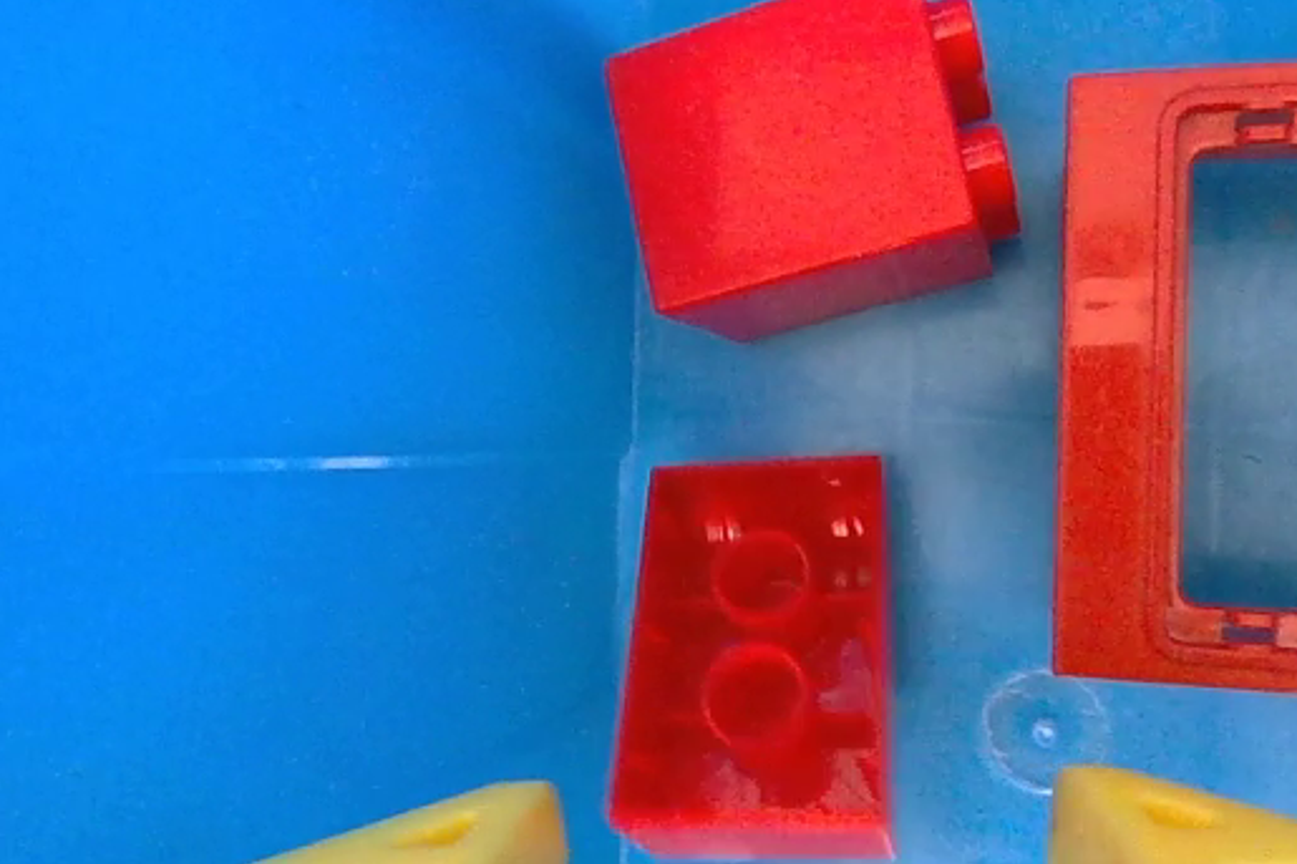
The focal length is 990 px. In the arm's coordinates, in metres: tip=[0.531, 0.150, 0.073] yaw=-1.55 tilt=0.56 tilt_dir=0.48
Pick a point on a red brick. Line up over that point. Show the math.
Red brick: pixel (754, 661)
Where the gripper would land: (851, 763)
Offset right in the image ≈ -0.012 m
Offset up in the image ≈ 0.011 m
Image right, in the arm's axes = (cos(yaw), sin(yaw)) = (cos(-1.55), sin(-1.55)) = (0.021, -1.000)
Image up, in the arm's axes = (-sin(yaw), cos(yaw)) = (1.000, 0.021)
Move = offset right × image right + offset up × image up = -0.012 × (0.021, -1.000) + 0.011 × (1.000, 0.021) = (0.011, 0.012) m
New position = tip + move = (0.531, 0.150) + (0.011, 0.012) = (0.542, 0.162) m
Length of the move = √(0.011² + 0.012²) = 0.016 m
Lined up before the move (within 0.02 m)? 0.016 < 0.02, so yes
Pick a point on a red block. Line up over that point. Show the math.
Red block: pixel (804, 144)
Where the gripper would land: (851, 763)
Offset right in the image ≈ -0.002 m
Offset up in the image ≈ 0.070 m
Image right, in the arm's axes = (cos(yaw), sin(yaw)) = (cos(-1.55), sin(-1.55)) = (0.021, -1.000)
Image up, in the arm's axes = (-sin(yaw), cos(yaw)) = (1.000, 0.021)
Move = offset right × image right + offset up × image up = -0.002 × (0.021, -1.000) + 0.070 × (1.000, 0.021) = (0.070, 0.003) m
New position = tip + move = (0.531, 0.150) + (0.070, 0.003) = (0.601, 0.153) m
Length of the move = √(0.070² + 0.003²) = 0.070 m
Lined up before the move (within 0.02 m)? 0.070 ≥ 0.02, so no
